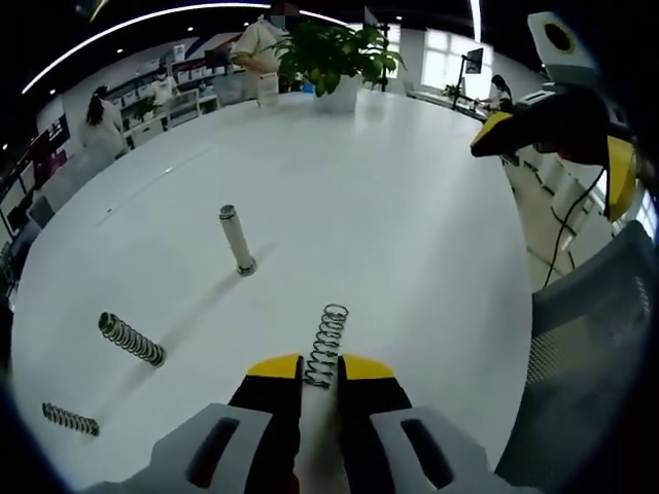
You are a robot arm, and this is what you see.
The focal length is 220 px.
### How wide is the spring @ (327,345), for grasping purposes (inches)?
0.7 in

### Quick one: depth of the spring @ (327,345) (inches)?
5.1 in

